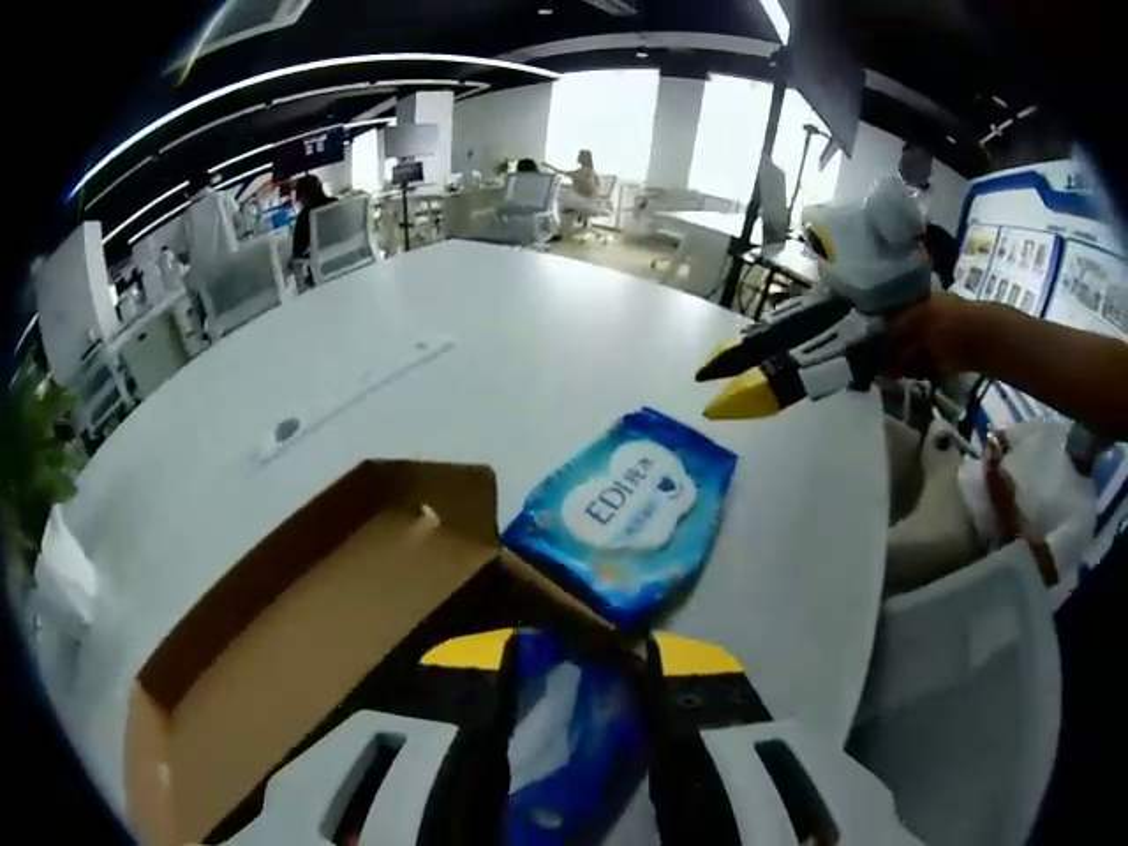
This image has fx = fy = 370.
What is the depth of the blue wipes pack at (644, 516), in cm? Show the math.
True span ≈ 12.3 cm
Opposite edges: (567, 461), (706, 561)
Span in the image = √((706 - 567)² + (561 - 461)²) = 171 px
Distance = focal length · true span / span in the image = 370 · 12.3 / 171 = 26.6 cm
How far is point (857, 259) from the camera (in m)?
0.142
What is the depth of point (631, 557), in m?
0.229
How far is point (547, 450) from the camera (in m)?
0.339
